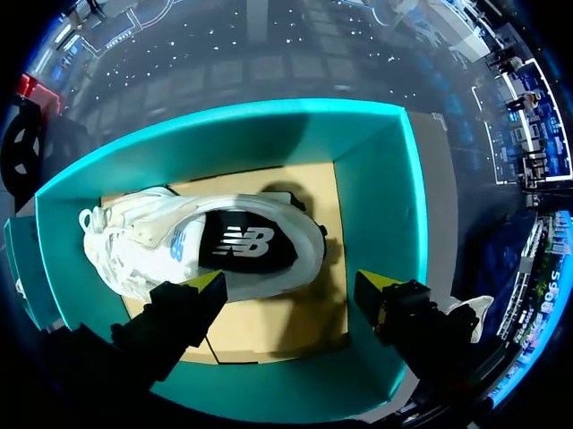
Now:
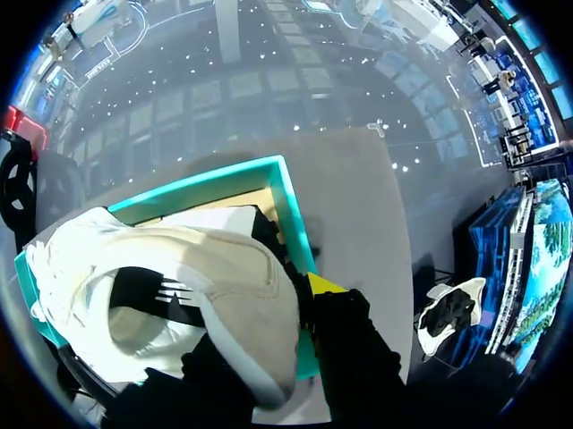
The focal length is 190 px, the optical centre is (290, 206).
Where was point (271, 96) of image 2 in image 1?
[295, 83]
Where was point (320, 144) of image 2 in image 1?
hidden
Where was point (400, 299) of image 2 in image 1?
hidden
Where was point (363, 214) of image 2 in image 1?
hidden
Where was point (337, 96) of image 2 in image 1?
[363, 90]
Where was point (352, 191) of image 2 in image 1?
hidden
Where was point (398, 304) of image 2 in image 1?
hidden
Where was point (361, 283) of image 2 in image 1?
hidden
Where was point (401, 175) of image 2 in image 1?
hidden
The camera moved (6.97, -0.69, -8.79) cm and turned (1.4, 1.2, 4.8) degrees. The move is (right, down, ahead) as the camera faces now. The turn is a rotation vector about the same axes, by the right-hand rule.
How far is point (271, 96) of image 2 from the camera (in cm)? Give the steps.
Same point in image 1: (295, 83)
Lens distortion: too large to triangulate
Depth by eye ≈ 103.5 cm
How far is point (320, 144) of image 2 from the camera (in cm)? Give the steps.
Same point in image 1: hidden, so can't triangulate
Depth by eye ≈ 36.4 cm
